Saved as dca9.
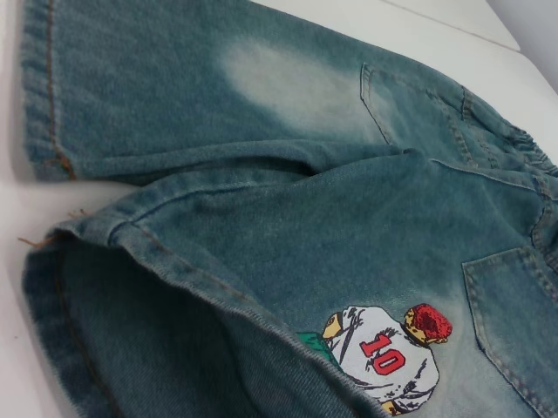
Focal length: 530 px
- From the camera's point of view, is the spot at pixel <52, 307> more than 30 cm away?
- no
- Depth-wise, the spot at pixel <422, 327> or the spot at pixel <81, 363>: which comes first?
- Should be the spot at pixel <81, 363>.
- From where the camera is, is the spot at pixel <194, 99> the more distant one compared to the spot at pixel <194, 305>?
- yes
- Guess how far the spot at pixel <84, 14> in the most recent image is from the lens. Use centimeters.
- 28.7 cm or so.
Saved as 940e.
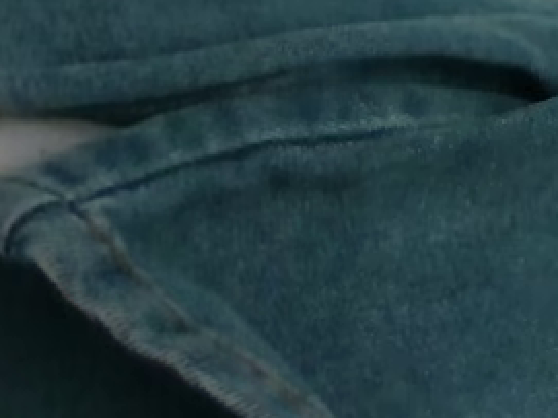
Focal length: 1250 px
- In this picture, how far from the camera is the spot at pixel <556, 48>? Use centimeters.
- 28.7 cm, roughly.
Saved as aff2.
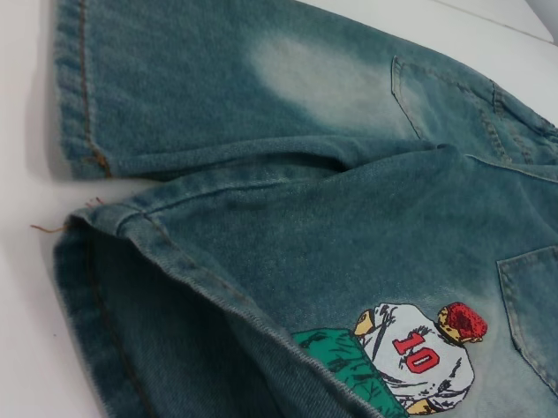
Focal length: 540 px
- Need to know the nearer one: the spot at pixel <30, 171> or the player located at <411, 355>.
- the spot at pixel <30, 171>
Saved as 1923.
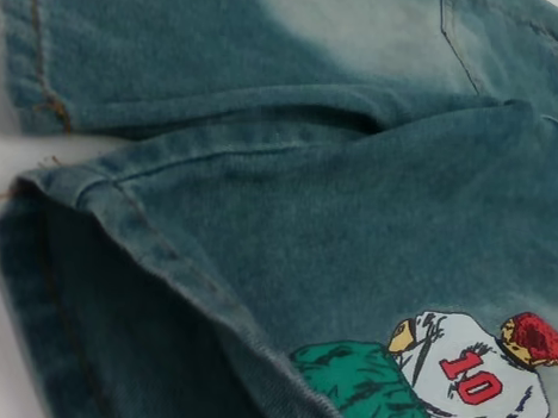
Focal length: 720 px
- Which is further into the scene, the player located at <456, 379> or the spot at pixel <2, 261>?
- The player located at <456, 379> sits farther back.
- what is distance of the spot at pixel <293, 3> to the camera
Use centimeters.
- 34.8 cm, roughly.
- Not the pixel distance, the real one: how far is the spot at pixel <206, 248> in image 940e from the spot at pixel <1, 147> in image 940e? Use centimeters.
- About 4.1 cm, straight-line.
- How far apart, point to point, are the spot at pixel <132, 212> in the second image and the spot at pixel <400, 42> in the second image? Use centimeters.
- 7.1 cm
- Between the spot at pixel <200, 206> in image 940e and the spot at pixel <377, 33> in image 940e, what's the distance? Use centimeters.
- Roughly 5.5 cm.
